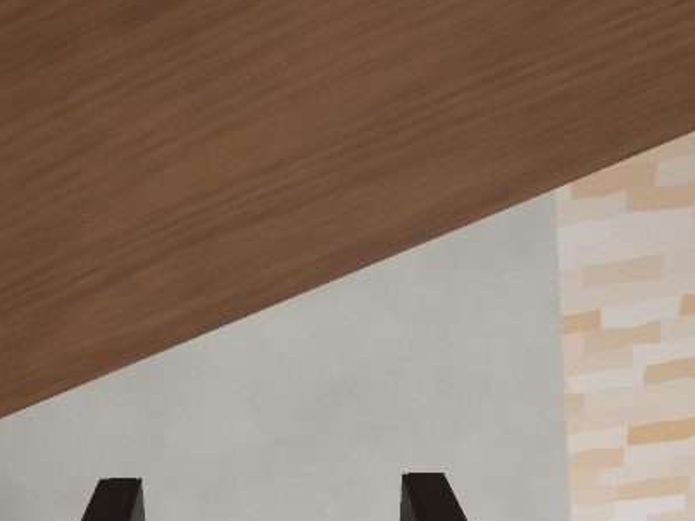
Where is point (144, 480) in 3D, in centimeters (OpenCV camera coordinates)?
(-11.6, 12.5, 39.6)

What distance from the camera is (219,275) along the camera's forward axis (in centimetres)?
36.2

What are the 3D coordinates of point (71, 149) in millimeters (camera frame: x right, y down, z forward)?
(-133, -54, 335)

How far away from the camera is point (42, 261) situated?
0.351 m

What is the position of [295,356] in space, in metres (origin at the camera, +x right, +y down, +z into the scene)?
(-0.028, 0.051, 0.379)

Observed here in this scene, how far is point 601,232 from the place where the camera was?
4.105 ft

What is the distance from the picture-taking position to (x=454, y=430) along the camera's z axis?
40.1 cm

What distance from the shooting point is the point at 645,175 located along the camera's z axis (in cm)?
122.7

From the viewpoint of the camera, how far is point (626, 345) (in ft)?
4.338

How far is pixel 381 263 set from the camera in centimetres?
36.7

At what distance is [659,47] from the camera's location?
34.6cm

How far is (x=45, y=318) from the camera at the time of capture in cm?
36.1
